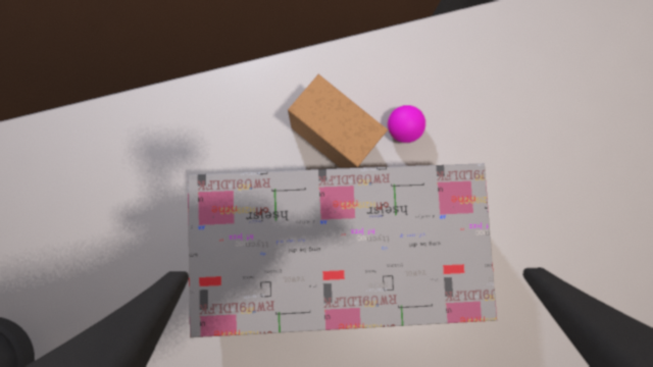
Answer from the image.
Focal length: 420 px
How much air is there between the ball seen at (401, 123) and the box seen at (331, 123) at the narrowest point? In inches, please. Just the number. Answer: 0.6
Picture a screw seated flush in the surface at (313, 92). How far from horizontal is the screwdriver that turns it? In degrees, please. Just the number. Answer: 90
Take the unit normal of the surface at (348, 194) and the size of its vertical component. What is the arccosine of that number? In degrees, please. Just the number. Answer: 0
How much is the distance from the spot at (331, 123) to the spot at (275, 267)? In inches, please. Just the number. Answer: 5.3
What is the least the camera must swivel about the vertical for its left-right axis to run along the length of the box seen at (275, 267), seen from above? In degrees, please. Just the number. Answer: 3
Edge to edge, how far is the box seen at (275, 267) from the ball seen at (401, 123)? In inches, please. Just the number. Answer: 1.4
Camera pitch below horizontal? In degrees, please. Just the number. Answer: 84
